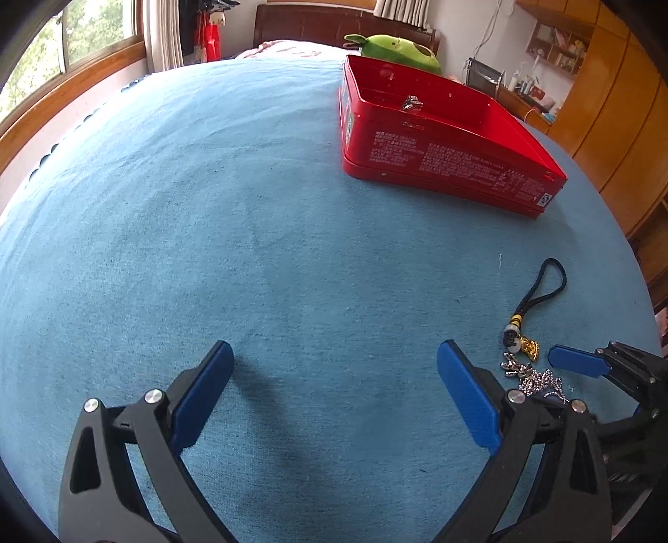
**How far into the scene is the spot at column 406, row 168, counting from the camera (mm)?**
194 mm

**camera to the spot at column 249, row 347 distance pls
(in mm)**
121 mm

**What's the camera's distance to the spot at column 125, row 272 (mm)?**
128 mm

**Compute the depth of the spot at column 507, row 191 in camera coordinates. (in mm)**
205 mm

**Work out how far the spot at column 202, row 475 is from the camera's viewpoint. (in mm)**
83 mm

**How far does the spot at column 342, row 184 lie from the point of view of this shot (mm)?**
195 mm

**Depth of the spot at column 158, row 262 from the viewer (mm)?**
137 mm

